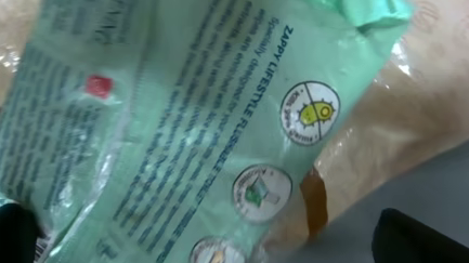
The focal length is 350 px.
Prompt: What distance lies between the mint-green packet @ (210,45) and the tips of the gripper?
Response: ~2.0 inches.

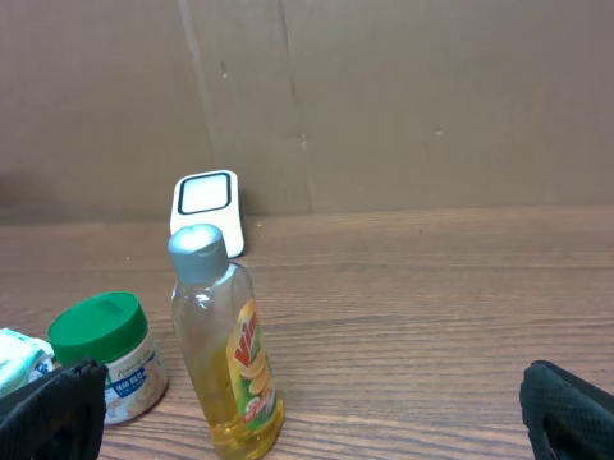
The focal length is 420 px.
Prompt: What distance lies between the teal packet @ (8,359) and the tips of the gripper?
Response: ~13.2 inches.

